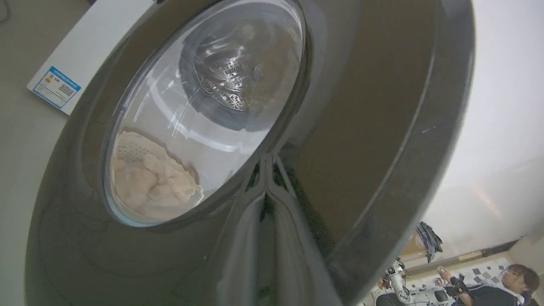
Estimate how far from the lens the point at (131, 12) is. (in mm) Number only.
394
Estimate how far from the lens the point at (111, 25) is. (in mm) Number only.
410
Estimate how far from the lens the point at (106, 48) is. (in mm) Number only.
444
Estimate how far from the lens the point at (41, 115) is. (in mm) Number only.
484
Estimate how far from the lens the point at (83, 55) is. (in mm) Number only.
452
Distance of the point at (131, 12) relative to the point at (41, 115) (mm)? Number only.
359
